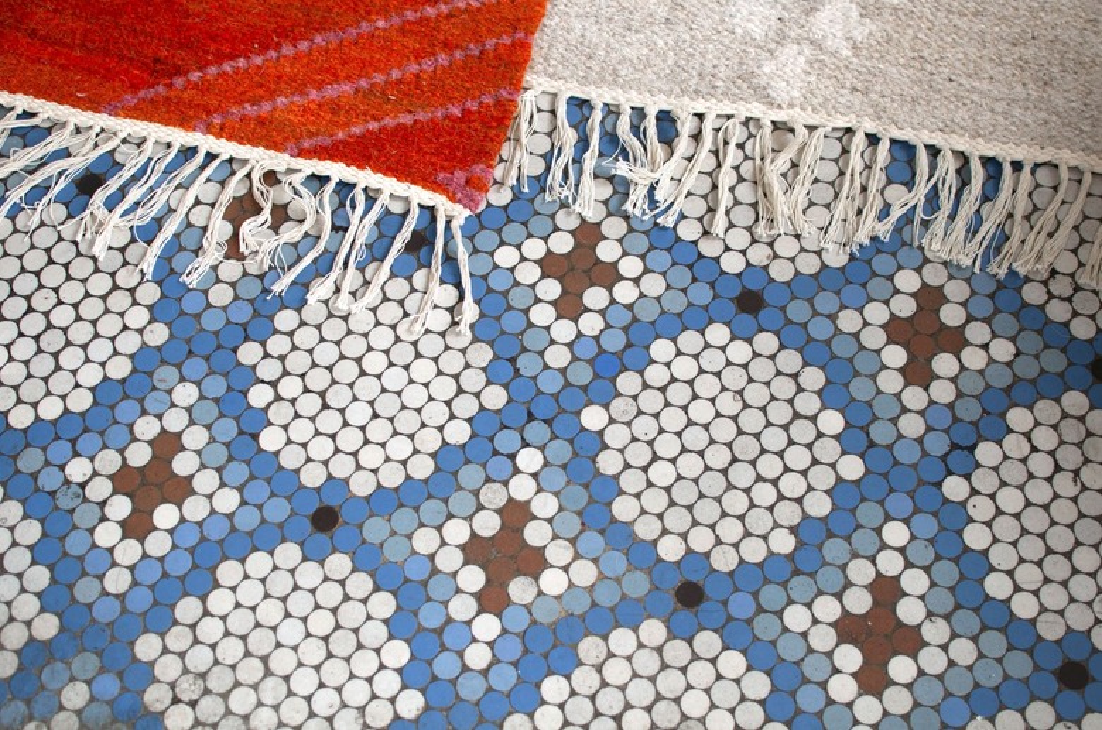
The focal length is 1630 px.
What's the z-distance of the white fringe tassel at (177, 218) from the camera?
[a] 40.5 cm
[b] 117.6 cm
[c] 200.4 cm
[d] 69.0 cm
[b]
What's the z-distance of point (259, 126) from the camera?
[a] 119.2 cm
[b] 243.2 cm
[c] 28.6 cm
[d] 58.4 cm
[a]
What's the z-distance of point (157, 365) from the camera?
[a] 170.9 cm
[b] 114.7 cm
[b]
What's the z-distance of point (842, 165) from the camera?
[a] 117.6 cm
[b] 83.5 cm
[a]
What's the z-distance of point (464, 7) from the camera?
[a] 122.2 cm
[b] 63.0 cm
[a]
